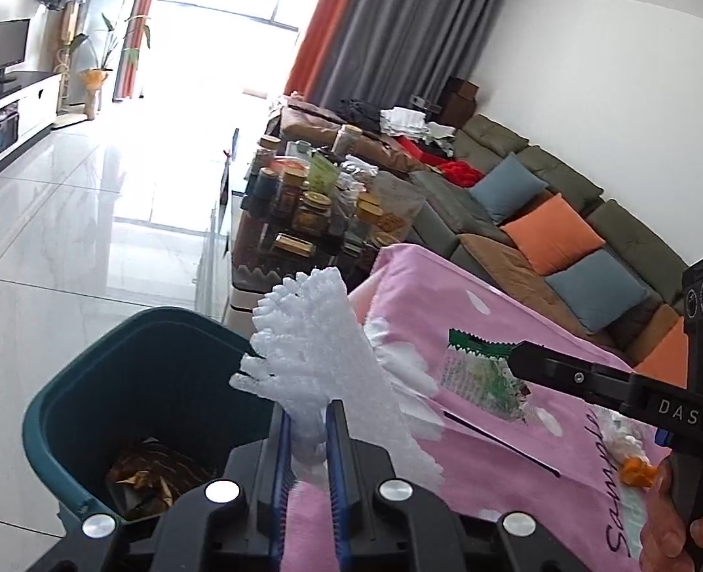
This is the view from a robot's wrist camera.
Q: Is the wrapper located at (479, 373) at less than 30 cm from the camera?
A: yes
Q: From where the camera sits, does the pink flowered cloth located at (486, 498) lie nearer than the thin black stick located at (499, 441)?
A: yes
Q: Need to know if the jar-laden coffee table located at (316, 203) is further from the camera than the sofa located at (565, 196).
A: no
Q: Find the distance between the surface at (280, 208) and the wrapper located at (479, 373). Give it in cm.
A: 99.2 cm
Q: Distance of the teal bin located at (86, 406) from the lens, in cm?
A: 25.6 cm
Q: depth from camera for the surface at (280, 208)
Give it in cm.
A: 111.9 cm
Q: Any idea how far the teal bin located at (86, 406) is from the sofa located at (565, 196), in cm?
A: 238.1 cm
